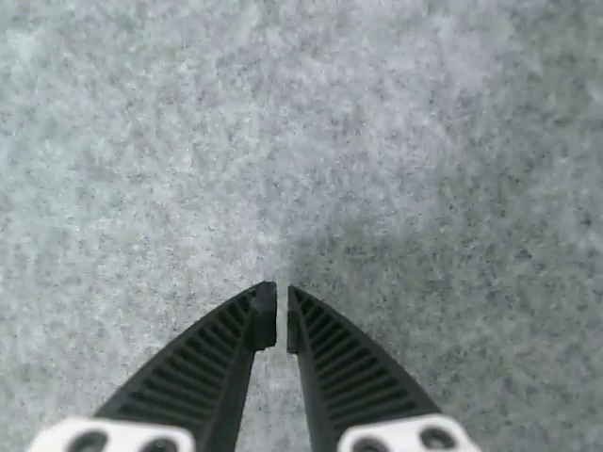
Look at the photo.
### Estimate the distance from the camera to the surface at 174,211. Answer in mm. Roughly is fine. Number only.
145

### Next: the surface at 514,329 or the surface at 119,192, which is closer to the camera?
surface at 514,329

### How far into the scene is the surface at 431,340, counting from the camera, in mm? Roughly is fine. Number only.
129

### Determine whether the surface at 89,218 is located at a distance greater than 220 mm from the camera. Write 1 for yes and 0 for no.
0

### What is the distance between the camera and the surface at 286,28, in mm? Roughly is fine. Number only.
143

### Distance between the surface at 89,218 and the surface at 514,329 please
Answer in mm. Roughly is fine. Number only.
143

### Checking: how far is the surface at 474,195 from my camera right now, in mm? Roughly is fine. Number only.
131

